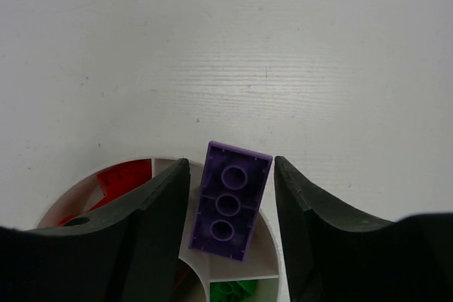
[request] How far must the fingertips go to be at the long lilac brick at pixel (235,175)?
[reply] Estimated at 0.7 cm.
